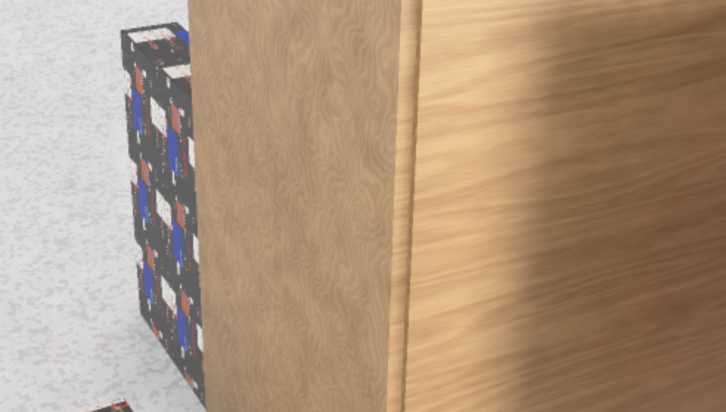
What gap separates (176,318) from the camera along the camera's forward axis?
111.0 centimetres

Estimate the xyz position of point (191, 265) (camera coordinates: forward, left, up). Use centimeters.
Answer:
(103.9, 14.2, -4.9)

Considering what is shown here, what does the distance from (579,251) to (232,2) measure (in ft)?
0.743

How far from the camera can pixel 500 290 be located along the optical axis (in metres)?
0.584

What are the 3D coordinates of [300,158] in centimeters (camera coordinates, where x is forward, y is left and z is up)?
(62.1, 3.1, 2.4)

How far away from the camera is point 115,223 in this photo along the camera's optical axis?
1.375 meters

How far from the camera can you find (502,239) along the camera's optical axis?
57.0 centimetres

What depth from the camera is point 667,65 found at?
571 millimetres

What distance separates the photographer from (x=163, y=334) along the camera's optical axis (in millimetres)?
1160

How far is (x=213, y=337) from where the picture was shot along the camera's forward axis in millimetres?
817

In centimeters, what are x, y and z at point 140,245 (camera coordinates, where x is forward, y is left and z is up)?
(116.5, 20.6, -3.7)

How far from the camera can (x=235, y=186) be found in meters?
0.718

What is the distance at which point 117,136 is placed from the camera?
1571mm

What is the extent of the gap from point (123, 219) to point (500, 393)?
2.761ft
